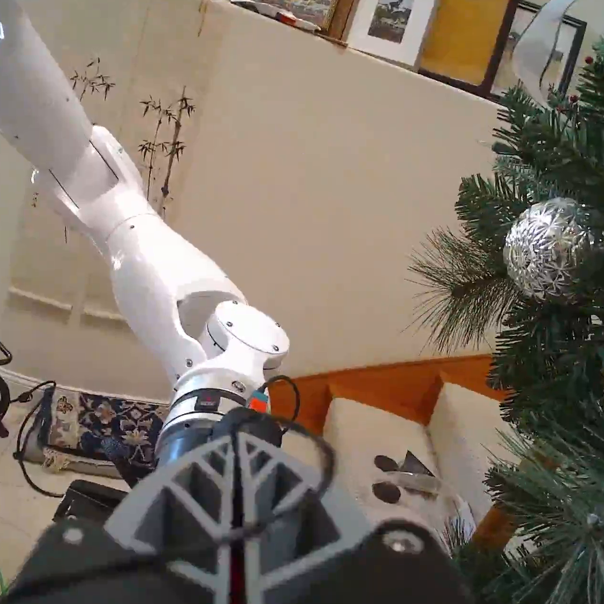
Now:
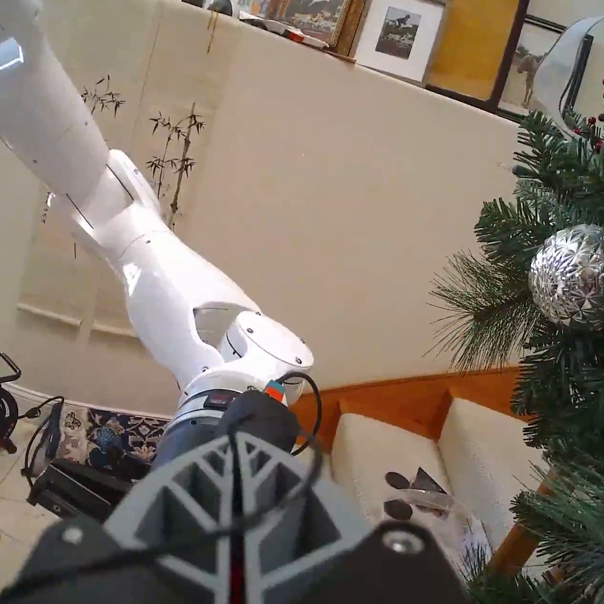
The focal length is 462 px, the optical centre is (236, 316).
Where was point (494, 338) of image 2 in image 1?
[472, 314]
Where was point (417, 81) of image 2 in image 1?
[410, 65]
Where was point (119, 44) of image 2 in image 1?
[109, 26]
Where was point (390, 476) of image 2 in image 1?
[378, 460]
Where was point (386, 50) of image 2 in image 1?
[379, 34]
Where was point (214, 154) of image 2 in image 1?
[204, 137]
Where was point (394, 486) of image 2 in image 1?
[383, 469]
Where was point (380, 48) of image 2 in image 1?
[373, 32]
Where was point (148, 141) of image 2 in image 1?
[138, 125]
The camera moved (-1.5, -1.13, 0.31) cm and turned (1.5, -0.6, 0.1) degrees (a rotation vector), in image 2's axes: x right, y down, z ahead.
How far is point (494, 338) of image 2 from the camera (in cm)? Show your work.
Match in image 1: (472, 314)
Lens distortion: too large to triangulate
Depth ≈ 40.4 cm
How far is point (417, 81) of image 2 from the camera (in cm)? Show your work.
Match in image 1: (410, 65)
Lens distortion: too large to triangulate
Depth ≈ 149.6 cm
